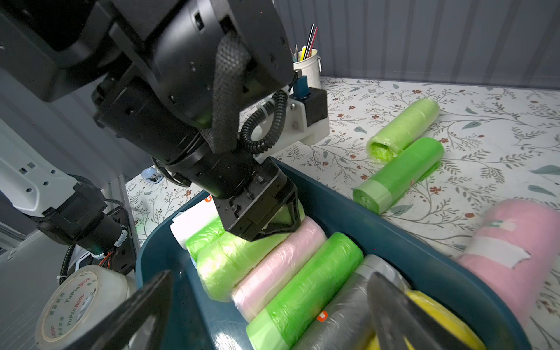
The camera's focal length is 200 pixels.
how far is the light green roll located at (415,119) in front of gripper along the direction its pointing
274 mm
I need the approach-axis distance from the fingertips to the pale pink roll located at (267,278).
84 mm
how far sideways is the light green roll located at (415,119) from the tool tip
242 mm right
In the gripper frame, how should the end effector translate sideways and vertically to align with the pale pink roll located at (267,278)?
6 mm left, 110 mm down
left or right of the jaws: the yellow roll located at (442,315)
right
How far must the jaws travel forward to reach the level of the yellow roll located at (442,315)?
33 mm
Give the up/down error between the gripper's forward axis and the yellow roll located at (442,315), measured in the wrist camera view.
81 mm down
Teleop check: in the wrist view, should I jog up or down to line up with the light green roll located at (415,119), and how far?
13 mm up
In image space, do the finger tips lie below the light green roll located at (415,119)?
yes
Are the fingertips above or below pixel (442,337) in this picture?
above
